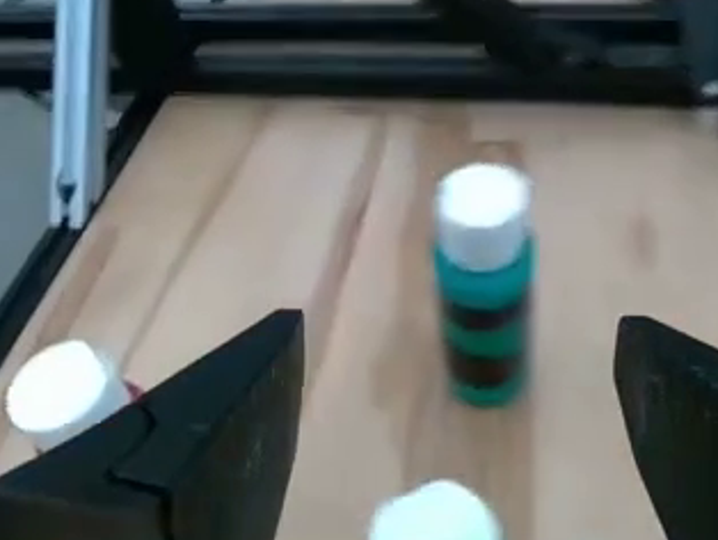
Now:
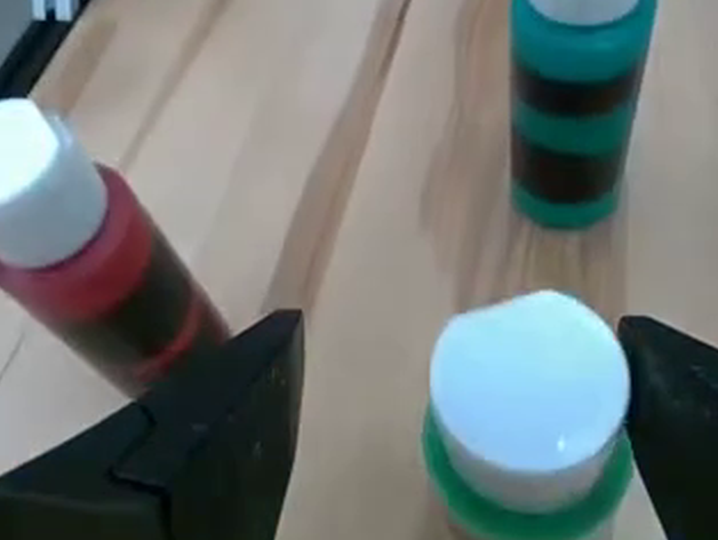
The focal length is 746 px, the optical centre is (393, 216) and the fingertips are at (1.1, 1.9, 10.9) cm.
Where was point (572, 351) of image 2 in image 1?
[462, 524]
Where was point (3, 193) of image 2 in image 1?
[67, 417]
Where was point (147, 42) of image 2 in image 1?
[146, 245]
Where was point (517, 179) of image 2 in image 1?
[448, 369]
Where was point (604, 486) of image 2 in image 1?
out of view
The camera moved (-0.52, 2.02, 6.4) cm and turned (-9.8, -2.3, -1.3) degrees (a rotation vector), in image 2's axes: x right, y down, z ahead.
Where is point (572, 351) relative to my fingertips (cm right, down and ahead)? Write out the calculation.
Same point in image 1: (462, 524)
Lens distortion: small
With the camera's turn undone = (462, 524) rotated by (9.8, 2.3, 1.3) degrees = (483, 386)
Parallax in x = 483 − 572 = -89 px
Pixels from centre = 483 − 393 = 90 px
Depth = (focal length × move right − pixels from centre × move ahead) ÷ parallax = (746 × (-0.52) − 90 × 6.4) ÷ (-89) = (-387.92 − 576) ÷ (-89) = -963.92 ÷ (-89) = 10.8 cm
Right of the camera = (x − centre x) × depth ÷ focal length = (572 − 393) × 10.8 ÷ 746 = 2.6 cm
Down from the camera = (y − centre y) × depth ÷ focal length = (351 − 216) × 10.8 ÷ 746 = 2.0 cm
Offset = (right, down, depth) − fingertips = (2.6, 2.0, 10.8) − (1.1, 1.9, 10.9) = (1.5, 0.1, -0.1) cm
Between the fingers? yes
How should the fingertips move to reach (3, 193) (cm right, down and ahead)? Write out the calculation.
Same point in image 1: (67, 417)
Lens distortion: small
With the camera's turn undone = (67, 417) rotated by (9.8, 2.3, 1.3) degrees = (108, 276)
Parallax in x = 108 − 3 = 105 px
Pixels from centre = 108 − 393 = -285 px
Depth = (focal length × move right − pixels from centre × move ahead) ÷ parallax = (746 × (-0.52) − (-285) × 6.4) ÷ 105 = (-387.92 − (-1824)) ÷ 105 = 1436.08 ÷ 105 = 13.7 cm
Right of the camera = (x − centre x) × depth ÷ focal length = (3 − 393) × 13.7 ÷ 746 = -7.2 cm
Down from the camera = (y − centre y) × depth ÷ focal length = (193 − 216) × 13.7 ÷ 746 = -0.4 cm
Offset = (right, down, depth) − fingertips = (-7.2, -0.4, 13.7) − (1.1, 1.9, 10.9) = (-8.3, -2.3, 2.8) cm
Between the fingers? no
